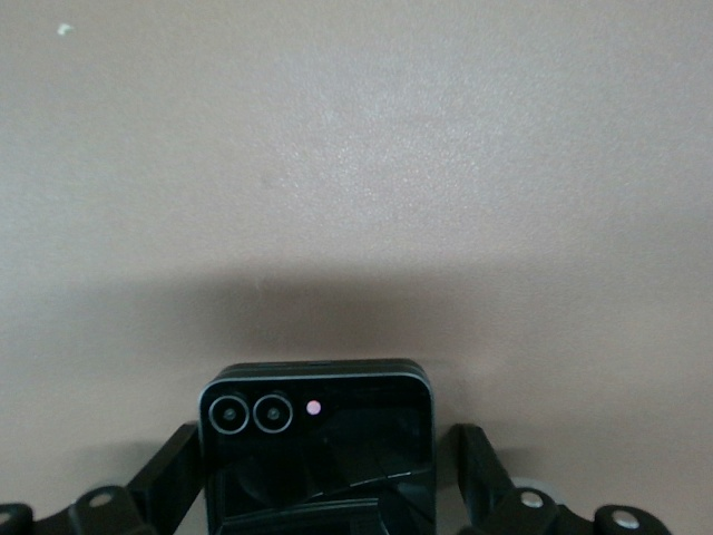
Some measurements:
distance from camera to point (x=693, y=283)? A rough figure will do.
=> Point (x=693, y=283) sits about 14 centimeters away.
Find the distance between the small black phone @ (x=314, y=447) and the camera. A rough figure will do.
=> 13 centimeters or so.
How far is point (x=38, y=69) to the small black phone @ (x=314, y=447)? A rough figure will do.
=> 15 centimeters or so.
depth of point (x=185, y=135)
A rough figure will do.
=> Estimated at 14 centimeters.
What depth would a depth sensor at the camera report for point (x=213, y=392)? A rough figure will do.
=> 13 centimeters from the camera.
Length of the straight line joining point (x=364, y=99) and point (x=693, y=283)? A rough figure will do.
=> I get 12 centimeters.
